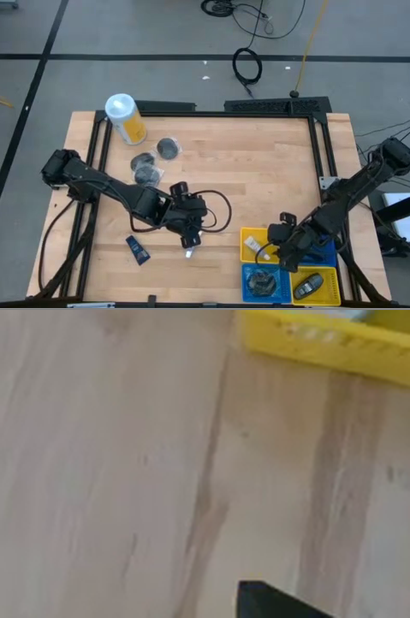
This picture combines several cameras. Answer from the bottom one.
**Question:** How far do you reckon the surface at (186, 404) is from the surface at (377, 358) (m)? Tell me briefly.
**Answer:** distance from the surface at (186, 404) to the surface at (377, 358) is roughly 0.080 meters

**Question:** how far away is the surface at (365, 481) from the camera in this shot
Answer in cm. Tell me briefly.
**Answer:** Measured from the camera, the surface at (365, 481) is 31.6 centimeters away.

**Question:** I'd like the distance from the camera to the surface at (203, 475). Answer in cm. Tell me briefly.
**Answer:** The range from the camera to the surface at (203, 475) is 30.7 centimeters.

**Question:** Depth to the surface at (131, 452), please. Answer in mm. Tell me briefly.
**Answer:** The surface at (131, 452) appears at a camera distance of 306 millimeters.

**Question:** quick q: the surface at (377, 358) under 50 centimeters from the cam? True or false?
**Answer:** True.

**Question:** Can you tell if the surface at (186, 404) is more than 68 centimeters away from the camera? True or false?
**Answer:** False.

